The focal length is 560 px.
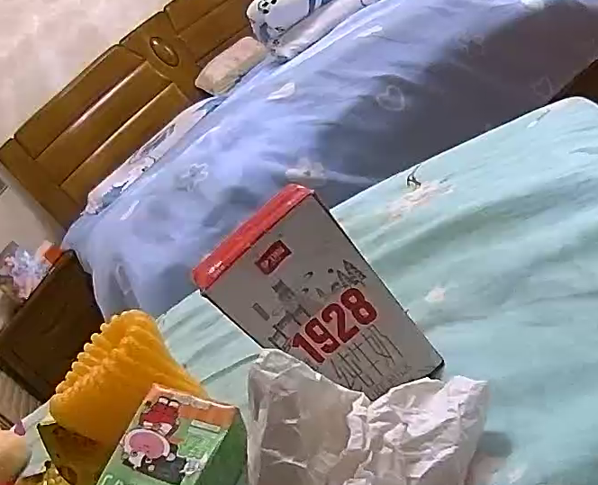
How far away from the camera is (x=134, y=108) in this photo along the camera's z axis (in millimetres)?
2423

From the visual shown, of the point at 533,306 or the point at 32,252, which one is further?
the point at 32,252

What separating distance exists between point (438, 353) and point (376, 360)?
26 millimetres

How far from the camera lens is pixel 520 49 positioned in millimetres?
712

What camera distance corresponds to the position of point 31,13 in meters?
2.239

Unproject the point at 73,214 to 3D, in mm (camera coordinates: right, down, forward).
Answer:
(-987, -170, 2317)

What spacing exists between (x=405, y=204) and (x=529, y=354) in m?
0.168

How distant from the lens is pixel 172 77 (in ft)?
8.150

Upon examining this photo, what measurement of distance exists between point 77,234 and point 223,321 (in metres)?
1.850

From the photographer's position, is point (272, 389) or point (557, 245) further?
point (557, 245)

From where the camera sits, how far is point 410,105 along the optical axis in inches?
25.56

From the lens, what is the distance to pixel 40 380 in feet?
6.826

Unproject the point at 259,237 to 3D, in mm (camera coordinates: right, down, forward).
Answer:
(-12, -2, 178)

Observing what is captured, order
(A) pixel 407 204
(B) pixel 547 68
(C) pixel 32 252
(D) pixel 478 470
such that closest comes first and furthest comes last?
(D) pixel 478 470 → (A) pixel 407 204 → (B) pixel 547 68 → (C) pixel 32 252

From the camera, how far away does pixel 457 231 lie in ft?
0.871

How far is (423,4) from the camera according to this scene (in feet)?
2.415

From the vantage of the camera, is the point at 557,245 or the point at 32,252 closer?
the point at 557,245

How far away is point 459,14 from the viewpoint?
0.708 m

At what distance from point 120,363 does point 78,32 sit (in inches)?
99.54

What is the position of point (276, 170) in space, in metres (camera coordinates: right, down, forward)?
(-0.026, -0.079, 0.606)

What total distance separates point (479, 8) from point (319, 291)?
677mm

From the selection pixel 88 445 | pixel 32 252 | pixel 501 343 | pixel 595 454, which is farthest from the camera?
pixel 32 252

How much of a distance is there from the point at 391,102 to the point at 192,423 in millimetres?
512
